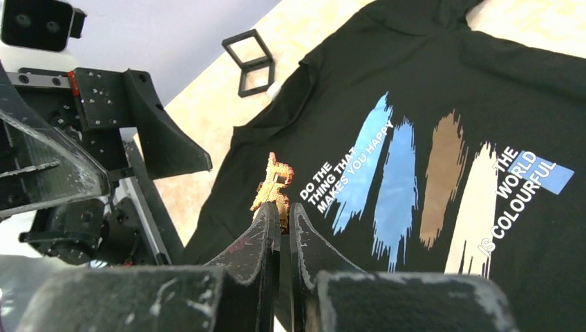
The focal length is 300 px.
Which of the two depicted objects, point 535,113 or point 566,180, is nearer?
point 566,180

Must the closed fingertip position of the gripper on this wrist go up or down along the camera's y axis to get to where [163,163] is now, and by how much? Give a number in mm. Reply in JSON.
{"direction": "up", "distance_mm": 24}

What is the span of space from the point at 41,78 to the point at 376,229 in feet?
1.147

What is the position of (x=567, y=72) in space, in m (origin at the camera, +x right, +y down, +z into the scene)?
(0.326, -0.113, 0.351)

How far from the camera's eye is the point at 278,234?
10.3cm

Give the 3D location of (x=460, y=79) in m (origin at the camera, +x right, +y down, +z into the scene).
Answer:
(0.230, -0.122, 0.408)

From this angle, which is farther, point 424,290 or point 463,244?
point 463,244

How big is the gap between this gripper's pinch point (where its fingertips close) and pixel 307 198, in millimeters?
272

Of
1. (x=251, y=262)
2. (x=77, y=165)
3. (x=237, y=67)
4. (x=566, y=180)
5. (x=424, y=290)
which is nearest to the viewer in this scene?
(x=424, y=290)

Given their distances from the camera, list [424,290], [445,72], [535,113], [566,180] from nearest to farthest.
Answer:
[424,290] → [566,180] → [535,113] → [445,72]

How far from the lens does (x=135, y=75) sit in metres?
0.266

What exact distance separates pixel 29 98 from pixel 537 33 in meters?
0.561

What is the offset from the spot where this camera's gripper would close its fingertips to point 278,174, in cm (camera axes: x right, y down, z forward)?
(-0.4, -1.7, 0.1)

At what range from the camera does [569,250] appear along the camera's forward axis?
0.285 meters

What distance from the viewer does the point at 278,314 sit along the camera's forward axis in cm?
36.4

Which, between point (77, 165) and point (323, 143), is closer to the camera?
point (77, 165)

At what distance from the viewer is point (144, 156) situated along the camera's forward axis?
0.267 metres

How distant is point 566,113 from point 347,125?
0.256 m

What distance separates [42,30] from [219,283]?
281 millimetres

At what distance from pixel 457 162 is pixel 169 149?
32.3 cm

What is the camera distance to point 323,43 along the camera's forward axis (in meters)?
0.524

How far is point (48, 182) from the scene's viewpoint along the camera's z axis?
0.181 metres

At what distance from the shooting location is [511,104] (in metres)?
0.367

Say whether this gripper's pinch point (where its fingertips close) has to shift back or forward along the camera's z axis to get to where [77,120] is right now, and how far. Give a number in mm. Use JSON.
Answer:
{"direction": "forward", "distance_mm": 80}

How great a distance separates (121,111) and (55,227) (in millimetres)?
223

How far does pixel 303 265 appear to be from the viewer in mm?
76

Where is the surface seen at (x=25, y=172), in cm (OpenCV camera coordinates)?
(-16.9, 0.3, 18.6)
